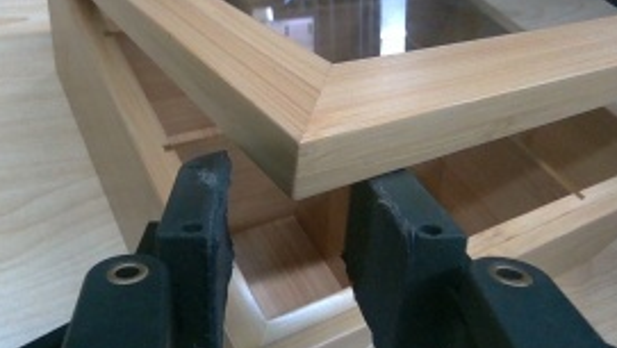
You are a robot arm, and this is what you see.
Report the depth value at the surface at 502,67.
Its depth is about 115mm.

What's the range from the camera to the surface at 199,212?
78mm, roughly.

depth from camera for the surface at 301,299
217mm from the camera.

Give me the depth of the surface at 303,133.
79mm, roughly.

So how far is the surface at 611,55 from the surface at 199,212?
The distance is about 116mm.

